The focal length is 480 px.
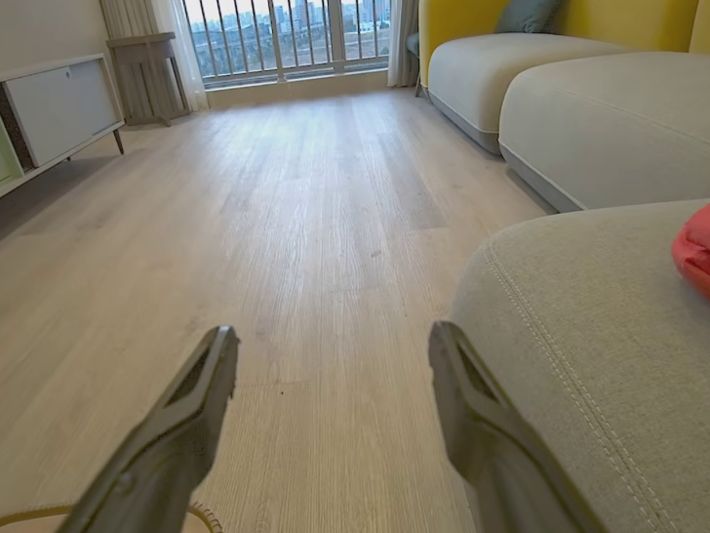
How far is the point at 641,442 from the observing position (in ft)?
0.911

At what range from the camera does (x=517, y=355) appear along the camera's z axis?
392mm

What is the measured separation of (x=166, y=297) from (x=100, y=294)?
0.198 metres

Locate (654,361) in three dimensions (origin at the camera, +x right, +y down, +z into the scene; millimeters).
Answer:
(190, 61, 316)

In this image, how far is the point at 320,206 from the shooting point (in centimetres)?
163.4

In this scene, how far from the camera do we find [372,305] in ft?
3.534

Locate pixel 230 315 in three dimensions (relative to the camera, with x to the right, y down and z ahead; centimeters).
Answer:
(-28.5, 11.3, 109.3)

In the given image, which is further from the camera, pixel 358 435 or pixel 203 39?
pixel 203 39

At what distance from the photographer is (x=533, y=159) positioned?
1415 millimetres

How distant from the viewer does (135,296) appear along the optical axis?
1212mm

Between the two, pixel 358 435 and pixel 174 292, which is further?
pixel 174 292

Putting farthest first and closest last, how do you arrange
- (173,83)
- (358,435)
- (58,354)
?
(173,83), (58,354), (358,435)

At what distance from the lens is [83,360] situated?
99.6 cm

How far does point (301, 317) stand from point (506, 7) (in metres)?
2.374

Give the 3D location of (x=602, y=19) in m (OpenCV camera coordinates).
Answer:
(1.021, -1.024, 2.011)

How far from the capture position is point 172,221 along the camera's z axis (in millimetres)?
1656

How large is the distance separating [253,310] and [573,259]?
2.610ft

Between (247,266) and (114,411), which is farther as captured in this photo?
(247,266)

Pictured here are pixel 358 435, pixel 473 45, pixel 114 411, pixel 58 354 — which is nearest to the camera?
pixel 358 435

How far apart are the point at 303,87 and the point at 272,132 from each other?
116.4 centimetres

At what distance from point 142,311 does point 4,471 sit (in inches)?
18.11

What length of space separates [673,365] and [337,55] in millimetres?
3952

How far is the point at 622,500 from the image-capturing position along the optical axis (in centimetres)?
26.3
